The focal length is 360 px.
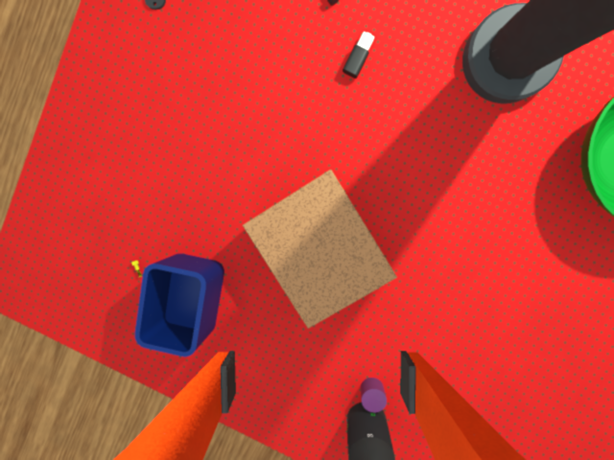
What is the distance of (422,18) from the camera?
364 mm

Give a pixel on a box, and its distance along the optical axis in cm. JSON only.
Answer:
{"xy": [319, 249], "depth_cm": 35.0}

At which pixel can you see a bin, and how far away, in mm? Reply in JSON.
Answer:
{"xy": [178, 304], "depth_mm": 417}

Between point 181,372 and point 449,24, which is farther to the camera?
point 181,372

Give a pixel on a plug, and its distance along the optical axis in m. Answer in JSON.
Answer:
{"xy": [358, 56], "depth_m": 0.360}

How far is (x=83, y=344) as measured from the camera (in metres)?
0.44

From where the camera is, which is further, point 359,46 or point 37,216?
point 37,216

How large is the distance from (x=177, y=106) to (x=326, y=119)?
166mm

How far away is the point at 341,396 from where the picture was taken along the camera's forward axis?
41.7cm

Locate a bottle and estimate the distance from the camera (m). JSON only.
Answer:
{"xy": [368, 435], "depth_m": 0.358}

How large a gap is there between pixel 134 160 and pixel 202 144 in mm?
82

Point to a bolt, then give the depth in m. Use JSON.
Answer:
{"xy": [136, 267], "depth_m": 0.415}

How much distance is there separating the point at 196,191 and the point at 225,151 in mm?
56

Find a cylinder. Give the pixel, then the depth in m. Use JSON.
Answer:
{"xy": [373, 395], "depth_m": 0.389}

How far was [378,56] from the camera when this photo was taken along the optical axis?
372 millimetres

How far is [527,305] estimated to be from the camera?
0.39 metres

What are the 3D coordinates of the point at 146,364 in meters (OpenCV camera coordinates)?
(-0.196, 0.164, 0.433)

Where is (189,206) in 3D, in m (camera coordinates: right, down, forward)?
(-0.134, -0.027, 0.406)

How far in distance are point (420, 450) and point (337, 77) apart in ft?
1.43

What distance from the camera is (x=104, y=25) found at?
391 millimetres

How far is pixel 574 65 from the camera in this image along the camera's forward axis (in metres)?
0.36

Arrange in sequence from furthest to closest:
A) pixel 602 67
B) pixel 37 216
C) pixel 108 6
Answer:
pixel 37 216 > pixel 108 6 > pixel 602 67

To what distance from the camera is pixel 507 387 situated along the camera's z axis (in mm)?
400
